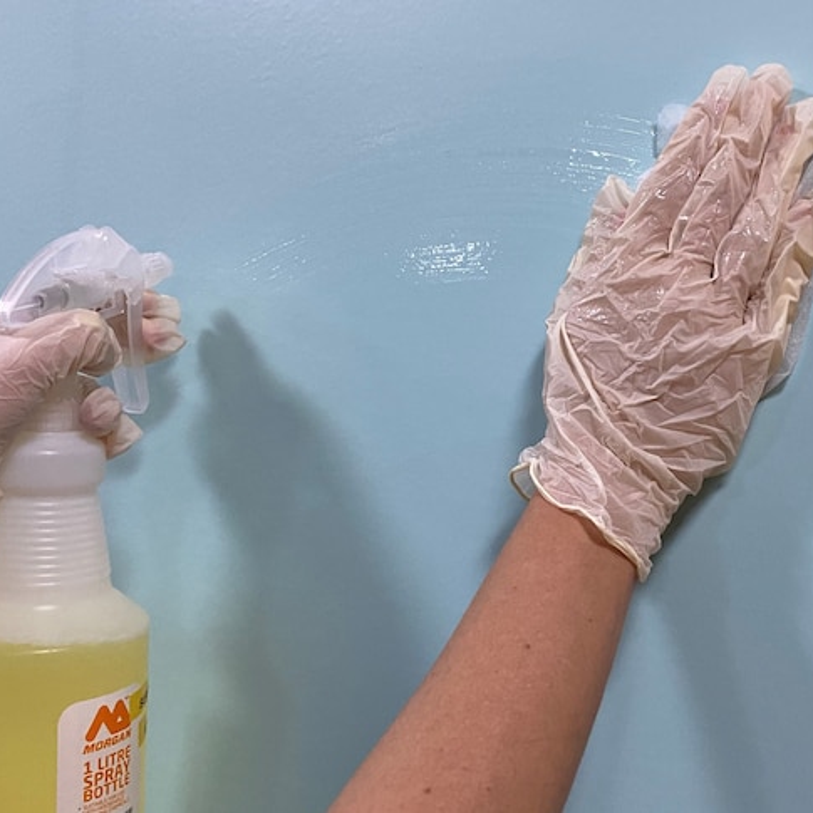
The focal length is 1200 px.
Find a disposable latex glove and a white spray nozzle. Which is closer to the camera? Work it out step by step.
Disposable latex glove: at (679, 312), depth ≈ 55.4 cm
White spray nozzle: at (91, 289), depth ≈ 49.1 cm
Comparison: 49.1 < 55.4
Closer to the camera: white spray nozzle
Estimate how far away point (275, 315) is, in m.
0.603
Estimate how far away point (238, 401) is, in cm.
60.1
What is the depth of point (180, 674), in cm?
58.4
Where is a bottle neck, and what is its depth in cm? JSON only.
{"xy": [47, 512], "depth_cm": 46.2}
